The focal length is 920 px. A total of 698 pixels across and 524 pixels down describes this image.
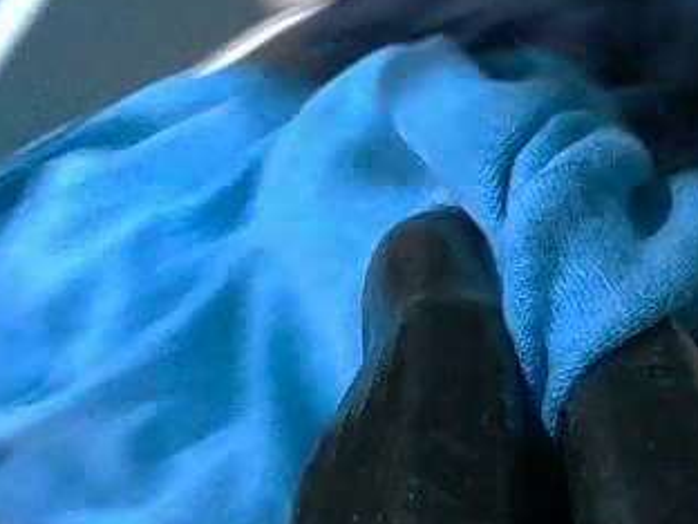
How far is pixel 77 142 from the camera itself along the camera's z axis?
329 millimetres

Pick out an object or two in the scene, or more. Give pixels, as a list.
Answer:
- blue cloth (177, 359)

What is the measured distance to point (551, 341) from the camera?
0.229ft

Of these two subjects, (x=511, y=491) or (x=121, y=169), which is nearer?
(x=511, y=491)

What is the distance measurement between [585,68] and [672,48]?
32 mm

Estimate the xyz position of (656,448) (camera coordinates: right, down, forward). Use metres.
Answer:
(0.021, 0.013, 0.060)

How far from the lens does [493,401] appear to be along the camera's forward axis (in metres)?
0.06

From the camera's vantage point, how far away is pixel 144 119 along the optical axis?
32.6cm

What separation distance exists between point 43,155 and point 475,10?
0.16 meters

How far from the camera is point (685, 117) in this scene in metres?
0.29

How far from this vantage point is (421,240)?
81 mm

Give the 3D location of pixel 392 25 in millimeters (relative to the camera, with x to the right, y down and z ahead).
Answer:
(16, -88, 333)

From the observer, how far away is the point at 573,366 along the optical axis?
2.64 inches

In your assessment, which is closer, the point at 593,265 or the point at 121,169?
the point at 593,265

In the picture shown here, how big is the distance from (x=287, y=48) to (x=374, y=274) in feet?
1.05

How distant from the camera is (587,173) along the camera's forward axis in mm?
81

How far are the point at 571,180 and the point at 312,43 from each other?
290mm
